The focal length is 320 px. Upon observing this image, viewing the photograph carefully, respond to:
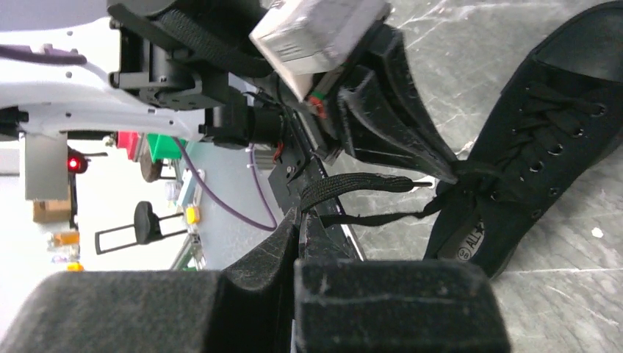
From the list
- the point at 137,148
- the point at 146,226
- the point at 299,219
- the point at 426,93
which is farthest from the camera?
the point at 146,226

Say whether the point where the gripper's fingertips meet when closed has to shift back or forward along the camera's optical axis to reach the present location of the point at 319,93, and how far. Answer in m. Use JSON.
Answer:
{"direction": "forward", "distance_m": 0.023}

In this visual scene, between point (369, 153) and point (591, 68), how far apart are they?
15.7cm

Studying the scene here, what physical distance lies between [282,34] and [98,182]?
3230mm

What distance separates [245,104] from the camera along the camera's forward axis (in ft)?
1.615

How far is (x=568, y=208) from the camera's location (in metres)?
0.254

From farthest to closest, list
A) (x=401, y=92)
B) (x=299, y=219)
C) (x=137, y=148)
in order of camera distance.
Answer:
(x=137, y=148) → (x=401, y=92) → (x=299, y=219)

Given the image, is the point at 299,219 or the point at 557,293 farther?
the point at 557,293

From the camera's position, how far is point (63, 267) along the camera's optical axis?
95.90 inches

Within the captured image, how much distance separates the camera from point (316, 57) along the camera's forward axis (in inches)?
5.08

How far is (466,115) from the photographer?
12.48 inches

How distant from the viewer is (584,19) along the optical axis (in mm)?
215

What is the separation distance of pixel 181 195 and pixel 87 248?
2185mm

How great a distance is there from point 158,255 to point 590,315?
2898 mm

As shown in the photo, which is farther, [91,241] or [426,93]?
[91,241]

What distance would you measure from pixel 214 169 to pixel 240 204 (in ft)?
0.523

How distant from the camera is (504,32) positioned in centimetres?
29.1

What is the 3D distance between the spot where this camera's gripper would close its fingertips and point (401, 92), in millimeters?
101

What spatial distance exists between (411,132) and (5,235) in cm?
341.1

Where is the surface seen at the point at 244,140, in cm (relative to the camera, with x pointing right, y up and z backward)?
(-11.3, 5.4, -49.3)

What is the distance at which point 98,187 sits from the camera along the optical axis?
2.724m

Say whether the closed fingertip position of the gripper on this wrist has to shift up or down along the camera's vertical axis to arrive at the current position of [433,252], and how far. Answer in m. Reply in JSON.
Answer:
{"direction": "down", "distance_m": 0.055}

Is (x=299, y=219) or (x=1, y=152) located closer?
(x=299, y=219)

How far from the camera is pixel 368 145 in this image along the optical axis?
23.5cm

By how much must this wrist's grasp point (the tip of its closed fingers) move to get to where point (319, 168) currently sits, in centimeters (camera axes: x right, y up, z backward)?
(1.0, 2.9, -33.7)

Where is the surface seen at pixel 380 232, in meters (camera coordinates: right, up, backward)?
(0.079, -0.072, -0.399)

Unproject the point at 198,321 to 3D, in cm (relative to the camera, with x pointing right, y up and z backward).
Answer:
(-1.2, -1.4, -3.1)
